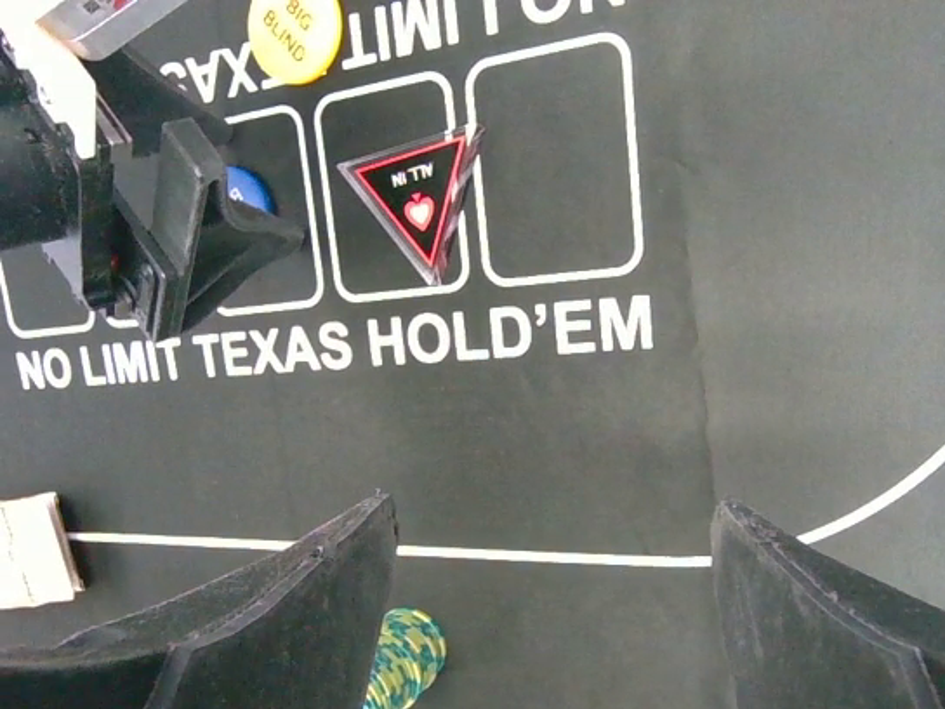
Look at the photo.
side shift to align with the blue chip near (x=245, y=181) = Left: 15cm.
claw tip to the dark triangular marker distance = 21cm.
approach-axis distance from the gripper tips to the blue chip near (x=245, y=181) = 22cm.
